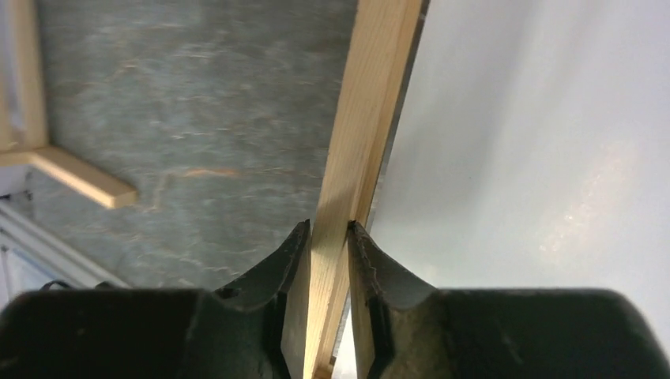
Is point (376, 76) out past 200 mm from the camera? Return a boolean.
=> False
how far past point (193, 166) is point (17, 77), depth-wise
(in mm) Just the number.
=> 42
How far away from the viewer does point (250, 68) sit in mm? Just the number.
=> 226
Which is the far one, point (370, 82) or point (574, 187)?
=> point (574, 187)
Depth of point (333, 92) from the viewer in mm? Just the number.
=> 205
